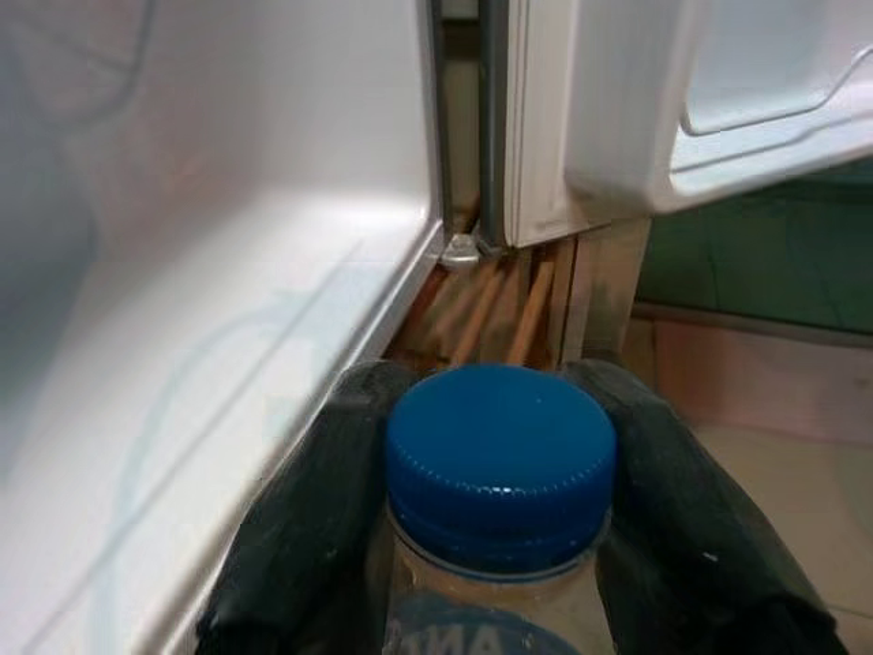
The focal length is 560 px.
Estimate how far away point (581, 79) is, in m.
0.250
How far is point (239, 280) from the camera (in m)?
0.270
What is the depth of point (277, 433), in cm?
19.9
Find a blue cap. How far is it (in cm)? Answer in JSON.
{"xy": [501, 450], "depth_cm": 6.5}
